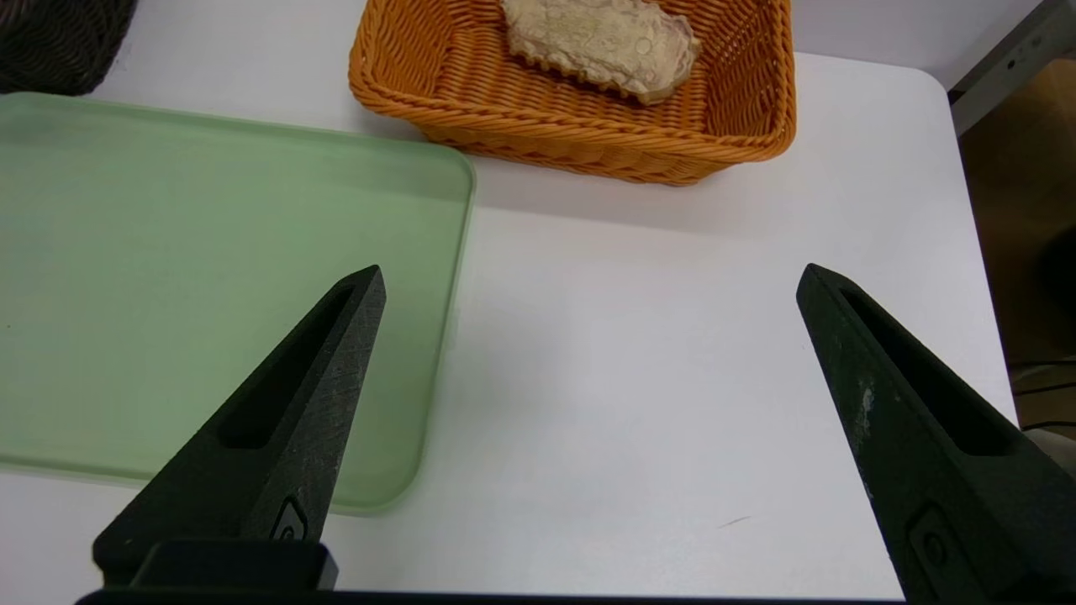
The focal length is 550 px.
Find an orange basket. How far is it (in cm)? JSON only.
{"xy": [435, 74], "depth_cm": 44.5}
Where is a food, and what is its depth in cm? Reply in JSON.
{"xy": [614, 43], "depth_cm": 41.3}
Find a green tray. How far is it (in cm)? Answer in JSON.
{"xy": [188, 221], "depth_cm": 39.5}
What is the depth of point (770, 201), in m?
0.436
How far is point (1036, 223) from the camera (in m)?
1.374
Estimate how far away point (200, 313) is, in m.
0.370
